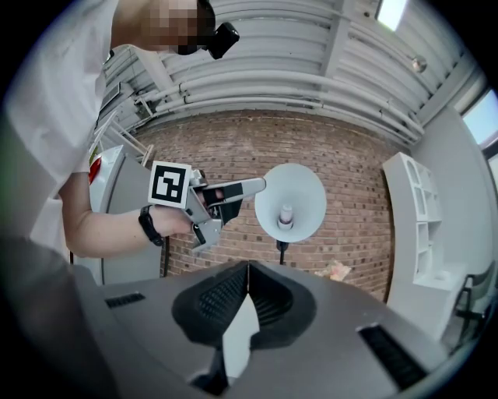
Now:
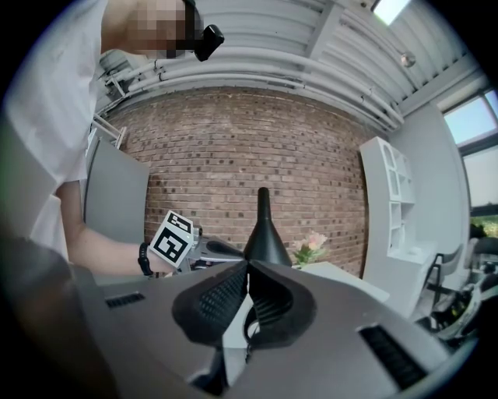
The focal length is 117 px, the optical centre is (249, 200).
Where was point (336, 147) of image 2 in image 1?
[359, 167]
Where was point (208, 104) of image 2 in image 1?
[230, 127]
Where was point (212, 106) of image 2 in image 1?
[234, 129]
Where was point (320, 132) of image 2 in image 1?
[342, 151]
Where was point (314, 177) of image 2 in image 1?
[337, 199]
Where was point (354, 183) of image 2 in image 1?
[379, 204]
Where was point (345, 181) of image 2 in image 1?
[370, 203]
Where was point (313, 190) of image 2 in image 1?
[337, 214]
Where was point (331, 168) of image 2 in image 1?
[354, 189]
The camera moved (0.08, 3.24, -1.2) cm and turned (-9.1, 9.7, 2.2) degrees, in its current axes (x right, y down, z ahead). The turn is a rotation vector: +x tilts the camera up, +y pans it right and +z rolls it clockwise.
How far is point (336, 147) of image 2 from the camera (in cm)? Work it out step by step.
Same point in image 1: (359, 167)
Lens distortion: too large to triangulate
Depth by eye ≈ 103.3 cm
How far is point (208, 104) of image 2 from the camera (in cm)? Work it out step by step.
Same point in image 1: (230, 127)
Lens distortion: too large to triangulate
Depth by eye ≈ 95.5 cm
